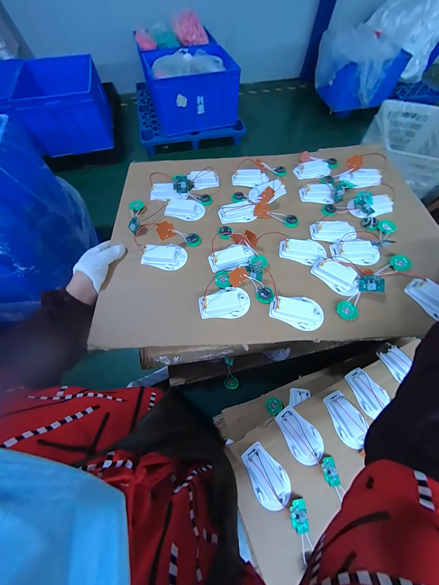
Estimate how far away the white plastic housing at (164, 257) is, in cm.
34.7
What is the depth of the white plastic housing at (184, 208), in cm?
39.7
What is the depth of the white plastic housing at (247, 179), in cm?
43.3
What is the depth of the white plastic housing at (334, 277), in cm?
31.9
